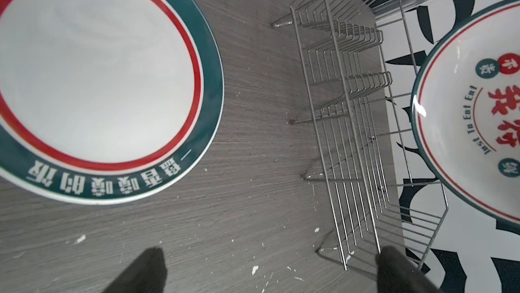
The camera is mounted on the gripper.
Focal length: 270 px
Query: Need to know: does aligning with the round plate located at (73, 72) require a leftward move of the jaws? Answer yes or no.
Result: Yes.
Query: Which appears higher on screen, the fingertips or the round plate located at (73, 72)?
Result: The round plate located at (73, 72).
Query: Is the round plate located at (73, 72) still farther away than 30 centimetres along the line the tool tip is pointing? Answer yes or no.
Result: No.
